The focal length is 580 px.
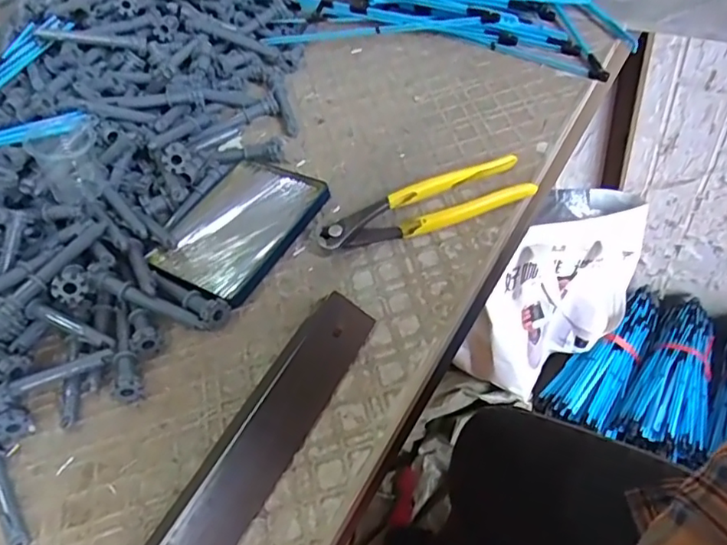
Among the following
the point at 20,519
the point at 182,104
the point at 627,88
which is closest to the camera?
the point at 20,519

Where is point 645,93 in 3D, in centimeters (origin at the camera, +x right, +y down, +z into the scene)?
(39.9, -25.4, 79.6)

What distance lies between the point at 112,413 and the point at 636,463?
1.353 ft

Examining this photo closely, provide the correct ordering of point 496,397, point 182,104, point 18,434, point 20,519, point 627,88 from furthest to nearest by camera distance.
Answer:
point 496,397 > point 627,88 > point 182,104 > point 18,434 > point 20,519

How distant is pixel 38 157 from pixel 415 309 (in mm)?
330

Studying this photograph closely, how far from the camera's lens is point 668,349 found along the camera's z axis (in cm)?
92.9

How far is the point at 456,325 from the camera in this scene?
1.247 ft

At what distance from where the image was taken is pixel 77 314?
438 millimetres

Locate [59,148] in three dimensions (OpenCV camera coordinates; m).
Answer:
(-0.240, -0.099, 0.480)

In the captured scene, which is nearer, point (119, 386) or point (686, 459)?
point (119, 386)

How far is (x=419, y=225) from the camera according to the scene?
0.425 metres

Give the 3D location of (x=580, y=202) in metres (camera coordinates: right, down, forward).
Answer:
(0.309, -0.100, 0.807)

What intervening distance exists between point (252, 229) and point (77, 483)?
0.216 meters

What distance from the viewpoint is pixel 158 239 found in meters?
0.459

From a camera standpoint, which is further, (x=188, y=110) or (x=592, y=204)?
(x=592, y=204)

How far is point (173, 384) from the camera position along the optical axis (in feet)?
1.309

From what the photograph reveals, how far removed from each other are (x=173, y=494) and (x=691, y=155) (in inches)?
31.32

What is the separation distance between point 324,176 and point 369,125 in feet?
0.228

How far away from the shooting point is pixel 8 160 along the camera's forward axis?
48.9 centimetres

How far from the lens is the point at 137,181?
0.510m

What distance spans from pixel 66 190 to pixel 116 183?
0.041m

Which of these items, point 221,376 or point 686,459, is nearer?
point 221,376

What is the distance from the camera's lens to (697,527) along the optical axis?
0.961 feet
